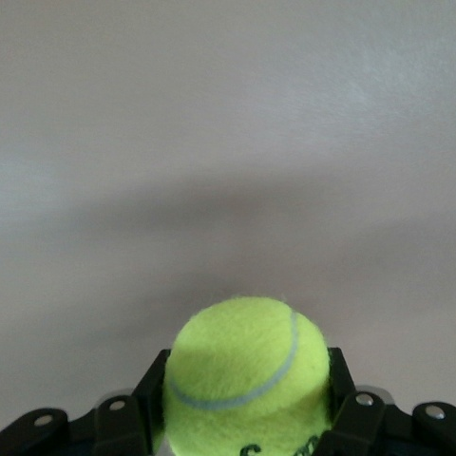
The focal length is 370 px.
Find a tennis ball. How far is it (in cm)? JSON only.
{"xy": [248, 366], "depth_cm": 11.6}
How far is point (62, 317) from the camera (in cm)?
26.1
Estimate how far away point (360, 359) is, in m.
0.263
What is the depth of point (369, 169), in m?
0.232
